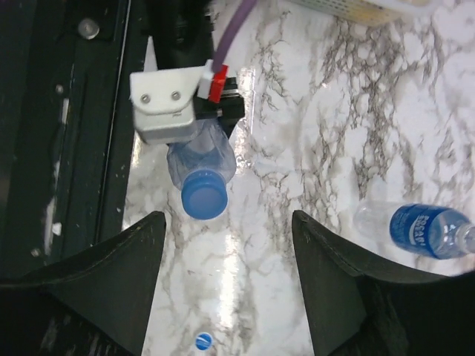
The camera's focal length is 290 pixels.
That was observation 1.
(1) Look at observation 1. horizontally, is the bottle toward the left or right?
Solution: right
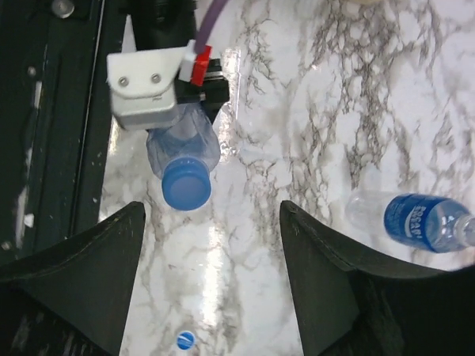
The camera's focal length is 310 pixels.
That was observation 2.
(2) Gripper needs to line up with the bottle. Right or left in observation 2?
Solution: right
